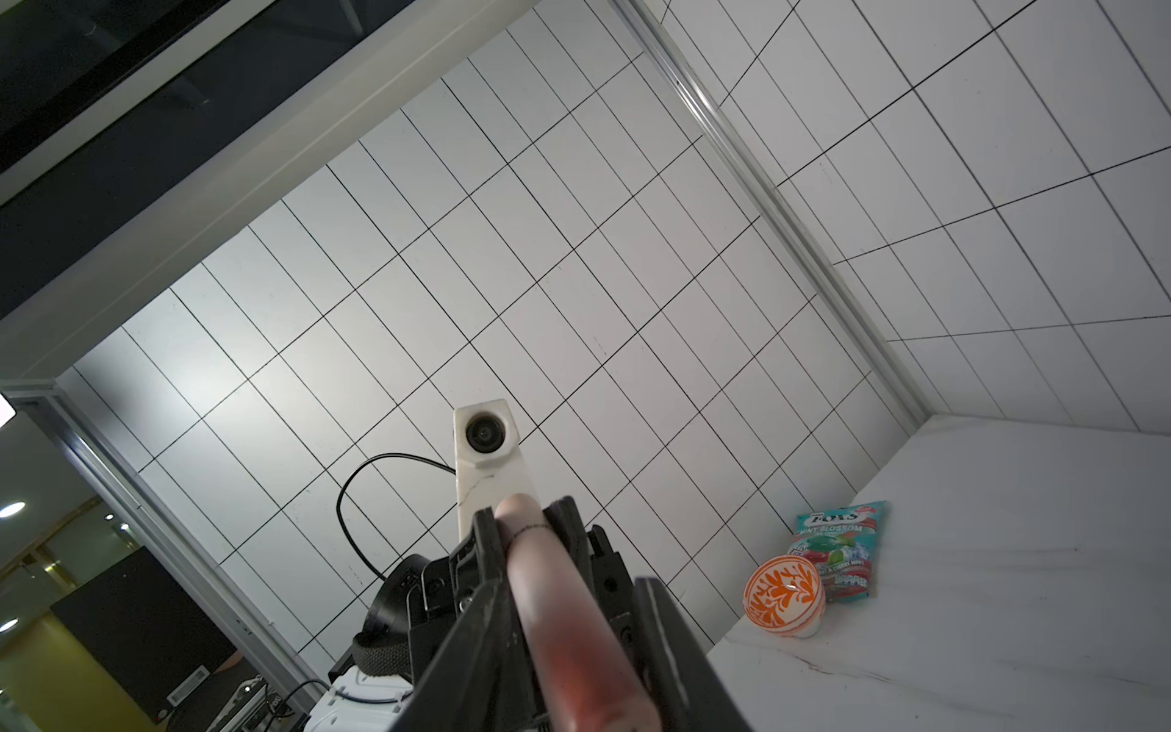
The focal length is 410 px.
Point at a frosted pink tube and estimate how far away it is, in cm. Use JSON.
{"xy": [595, 695], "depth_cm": 7.5}
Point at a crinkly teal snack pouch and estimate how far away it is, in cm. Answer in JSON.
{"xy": [835, 535], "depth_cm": 62.4}
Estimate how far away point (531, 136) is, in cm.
68.0
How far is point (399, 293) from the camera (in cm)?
64.8
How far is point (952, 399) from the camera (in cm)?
67.9
